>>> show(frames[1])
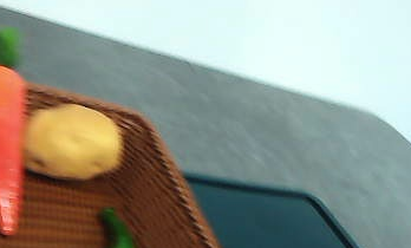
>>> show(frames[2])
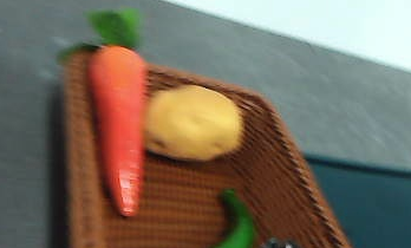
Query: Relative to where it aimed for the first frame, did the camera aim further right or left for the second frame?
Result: left
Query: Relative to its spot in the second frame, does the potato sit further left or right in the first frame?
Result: left
